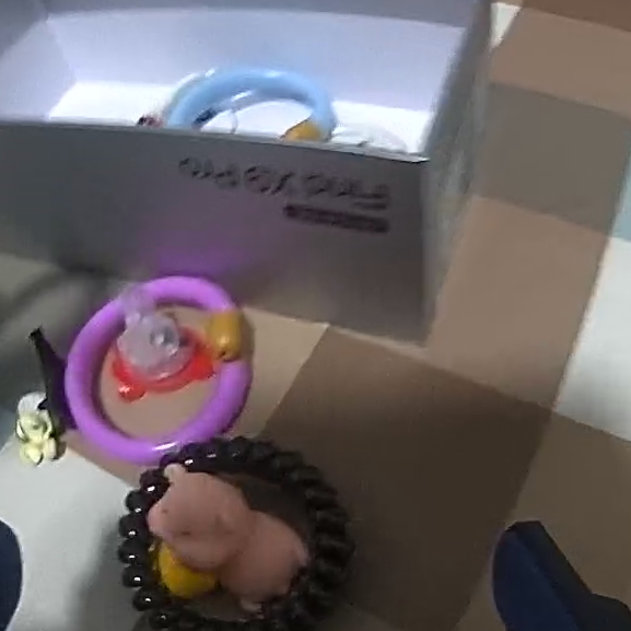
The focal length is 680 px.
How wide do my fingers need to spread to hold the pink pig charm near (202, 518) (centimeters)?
1.8 cm.
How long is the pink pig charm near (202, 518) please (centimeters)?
3.3 cm.
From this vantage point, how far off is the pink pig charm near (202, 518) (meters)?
0.133 m.
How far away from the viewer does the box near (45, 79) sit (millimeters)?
258 mm.
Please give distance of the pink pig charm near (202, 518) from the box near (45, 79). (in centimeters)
20.8 cm.
